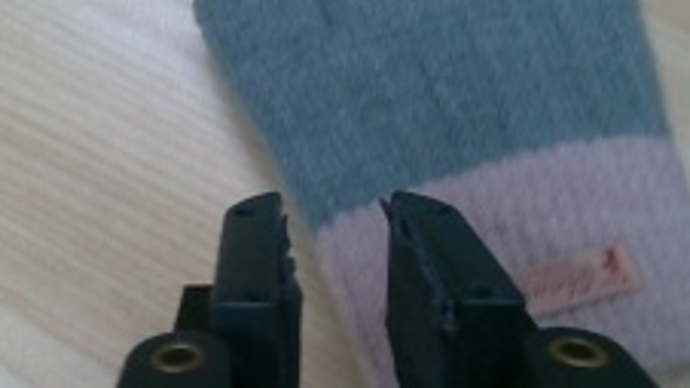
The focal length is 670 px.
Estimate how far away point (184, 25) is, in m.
0.172
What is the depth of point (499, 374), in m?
0.073
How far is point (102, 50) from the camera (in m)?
0.171
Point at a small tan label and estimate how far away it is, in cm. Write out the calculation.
Pixel: (593, 276)
Edge pixels: (571, 258), (584, 305)
Size in the image = sqrt((584 - 571)^2 + (305 - 258)^2) = 49 px
Actual size ≈ 1.0 cm
Distance from the camera = focal length * actual size / size in the image = 670 * 1.0 / 49 = 13.7 cm
